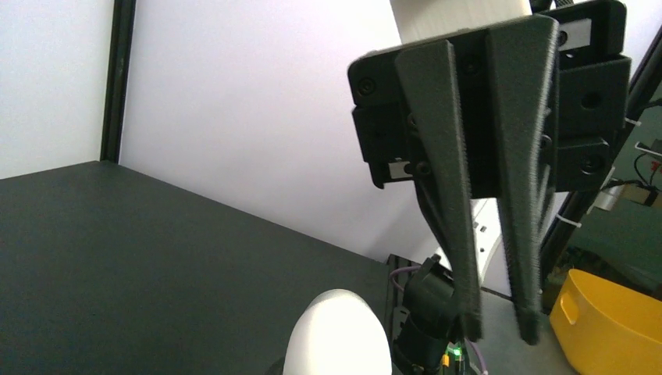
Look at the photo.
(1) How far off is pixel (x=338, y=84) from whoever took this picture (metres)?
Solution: 0.684 m
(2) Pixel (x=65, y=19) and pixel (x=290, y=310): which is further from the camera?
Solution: pixel (x=65, y=19)
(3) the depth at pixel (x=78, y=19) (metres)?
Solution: 0.641 m
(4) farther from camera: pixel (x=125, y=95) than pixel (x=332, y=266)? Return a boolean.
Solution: true
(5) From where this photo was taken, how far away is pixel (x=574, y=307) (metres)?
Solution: 0.590 m
